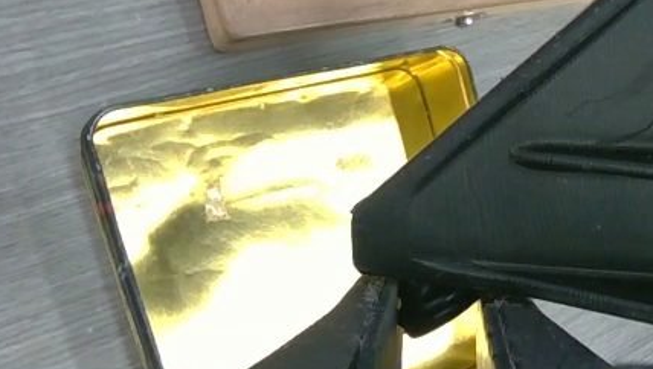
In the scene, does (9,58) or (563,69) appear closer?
(563,69)

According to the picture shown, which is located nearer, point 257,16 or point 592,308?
point 592,308

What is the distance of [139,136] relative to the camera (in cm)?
30.8

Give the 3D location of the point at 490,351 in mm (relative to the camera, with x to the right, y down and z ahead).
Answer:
(22, 23, 87)

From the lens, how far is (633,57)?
0.09m

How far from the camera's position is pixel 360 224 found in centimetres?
11.9

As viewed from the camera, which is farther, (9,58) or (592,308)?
(9,58)

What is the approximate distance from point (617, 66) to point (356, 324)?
56 mm

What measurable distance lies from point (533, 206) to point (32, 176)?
9.58 inches

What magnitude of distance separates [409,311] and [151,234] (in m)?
0.20

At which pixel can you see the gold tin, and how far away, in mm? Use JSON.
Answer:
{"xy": [257, 205], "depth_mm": 323}

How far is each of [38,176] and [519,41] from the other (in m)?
0.27

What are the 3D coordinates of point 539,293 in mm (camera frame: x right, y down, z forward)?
(35, 18, 106)

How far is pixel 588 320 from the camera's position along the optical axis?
1.279 feet

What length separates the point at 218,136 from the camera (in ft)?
1.05

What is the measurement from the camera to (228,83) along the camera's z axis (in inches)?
12.84

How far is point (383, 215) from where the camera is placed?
0.12 meters

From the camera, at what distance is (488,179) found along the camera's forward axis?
108 mm
